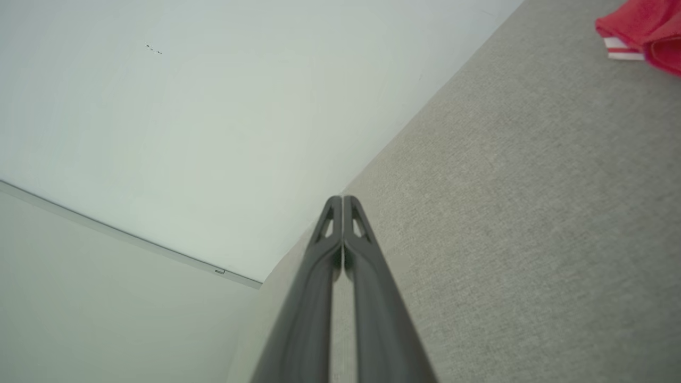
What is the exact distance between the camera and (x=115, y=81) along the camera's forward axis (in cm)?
62.0

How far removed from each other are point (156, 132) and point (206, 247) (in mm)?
497

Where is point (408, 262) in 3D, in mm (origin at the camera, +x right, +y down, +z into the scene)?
(70, 75, 261)

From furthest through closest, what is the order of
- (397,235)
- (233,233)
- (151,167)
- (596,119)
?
(233,233), (151,167), (397,235), (596,119)

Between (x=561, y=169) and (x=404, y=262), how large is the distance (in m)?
0.153

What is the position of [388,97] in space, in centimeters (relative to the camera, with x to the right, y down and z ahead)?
(11.6, -21.3, 61.0)

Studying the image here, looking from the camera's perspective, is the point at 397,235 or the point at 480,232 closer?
the point at 480,232

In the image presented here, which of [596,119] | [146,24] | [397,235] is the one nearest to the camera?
[596,119]

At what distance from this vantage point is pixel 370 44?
1.790ft

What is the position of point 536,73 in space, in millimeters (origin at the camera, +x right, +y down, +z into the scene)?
(189, -109, 242)

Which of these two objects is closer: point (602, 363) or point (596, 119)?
point (602, 363)

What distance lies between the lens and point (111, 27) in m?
0.547

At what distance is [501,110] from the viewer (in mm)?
257

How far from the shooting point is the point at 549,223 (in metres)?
0.169

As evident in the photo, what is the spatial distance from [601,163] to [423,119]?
0.858ft

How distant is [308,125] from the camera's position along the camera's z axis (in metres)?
0.665

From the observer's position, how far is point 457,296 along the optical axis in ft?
0.655

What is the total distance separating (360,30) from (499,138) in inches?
16.35

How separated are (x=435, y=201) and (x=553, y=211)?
10.9 centimetres

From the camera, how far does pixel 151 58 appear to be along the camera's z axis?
587mm

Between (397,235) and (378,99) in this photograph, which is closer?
(397,235)

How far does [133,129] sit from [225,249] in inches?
20.67

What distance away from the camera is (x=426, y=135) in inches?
14.19
